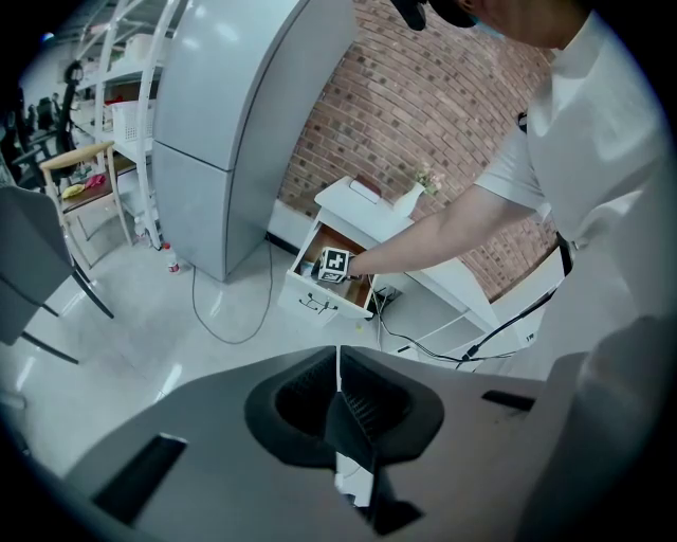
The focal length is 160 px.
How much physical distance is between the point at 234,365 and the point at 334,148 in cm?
139.2

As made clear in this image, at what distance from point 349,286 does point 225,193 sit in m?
0.623

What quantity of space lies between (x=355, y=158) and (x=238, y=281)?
3.667ft

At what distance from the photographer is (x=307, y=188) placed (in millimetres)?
1064

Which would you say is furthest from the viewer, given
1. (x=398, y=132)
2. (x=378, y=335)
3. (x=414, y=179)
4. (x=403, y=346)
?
(x=378, y=335)

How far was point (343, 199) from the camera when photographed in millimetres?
581

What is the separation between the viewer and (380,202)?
2.760 feet

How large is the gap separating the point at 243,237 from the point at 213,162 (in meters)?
0.527

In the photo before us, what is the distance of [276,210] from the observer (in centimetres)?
115.8

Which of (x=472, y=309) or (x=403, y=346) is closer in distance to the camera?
(x=472, y=309)

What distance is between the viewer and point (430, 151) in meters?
0.795

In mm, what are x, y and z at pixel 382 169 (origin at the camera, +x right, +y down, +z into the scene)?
(243, -654, 921)

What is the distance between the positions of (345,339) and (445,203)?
121.7cm

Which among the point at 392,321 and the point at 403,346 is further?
the point at 392,321

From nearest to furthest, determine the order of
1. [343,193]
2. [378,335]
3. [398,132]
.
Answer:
[343,193] → [398,132] → [378,335]

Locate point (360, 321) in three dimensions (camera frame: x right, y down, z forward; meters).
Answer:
(0.128, 0.422, 1.289)

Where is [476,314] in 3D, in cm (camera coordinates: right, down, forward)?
(73.7, 24.8, 73.0)

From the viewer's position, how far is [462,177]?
84.3 centimetres

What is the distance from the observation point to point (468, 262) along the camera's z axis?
4.019 feet

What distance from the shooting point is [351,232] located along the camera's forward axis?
1.774ft

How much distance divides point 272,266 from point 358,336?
85.6 centimetres

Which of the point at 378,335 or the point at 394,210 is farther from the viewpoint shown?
the point at 378,335

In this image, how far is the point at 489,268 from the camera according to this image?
121.5cm
